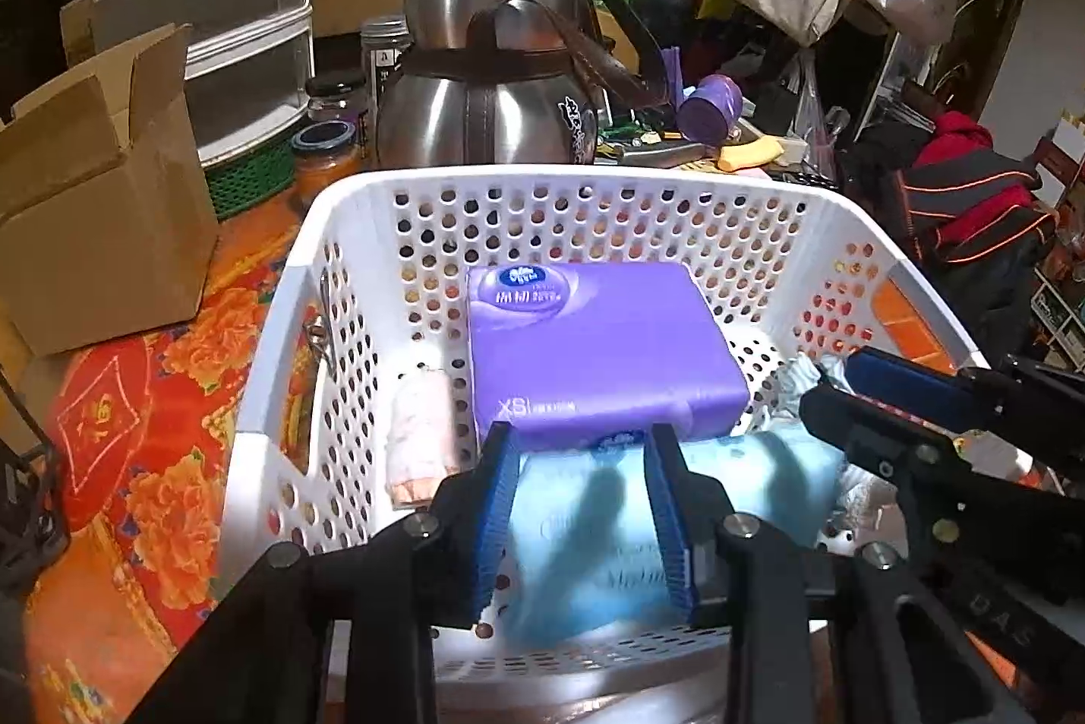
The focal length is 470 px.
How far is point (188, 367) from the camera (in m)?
0.24
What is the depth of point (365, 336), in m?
0.23
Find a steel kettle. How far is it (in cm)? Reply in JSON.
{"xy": [506, 69], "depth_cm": 25.2}
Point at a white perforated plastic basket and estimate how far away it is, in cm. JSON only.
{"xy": [792, 268], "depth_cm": 29.0}
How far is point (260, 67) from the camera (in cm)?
29.9
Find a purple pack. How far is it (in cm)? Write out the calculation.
Pixel: (581, 353)
Opposite edges: (471, 359), (728, 349)
Size in the image = √((728 − 471)² + (359 − 349)²) = 257 px
Physical size ≈ 11.6 cm
Depth = focal length × physical size / size in the image = 470 × 11.6 / 257 = 21.2 cm
